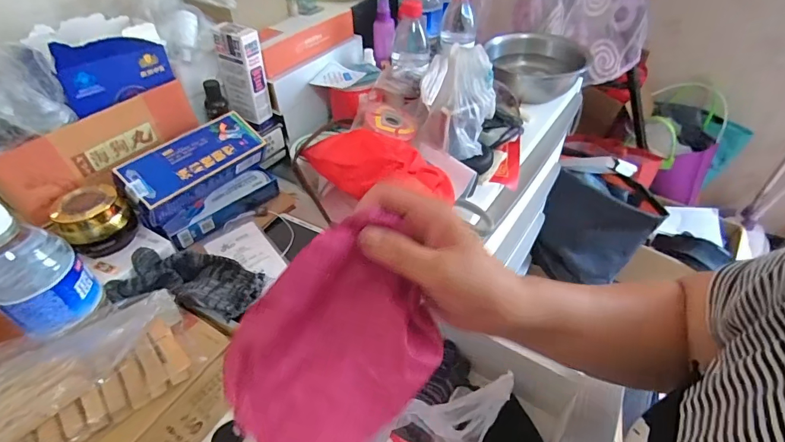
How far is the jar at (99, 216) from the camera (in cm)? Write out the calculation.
Endpoints: (49, 220), (138, 221)
True span ≈ 9.1 cm
Span in the image = √((138 - 49)² + (221 - 220)²) = 89 px
Focal length ≈ 420 px
Distance from the camera = focal length × true span / span in the image = 420 × 9.1 / 89 = 42.9 cm
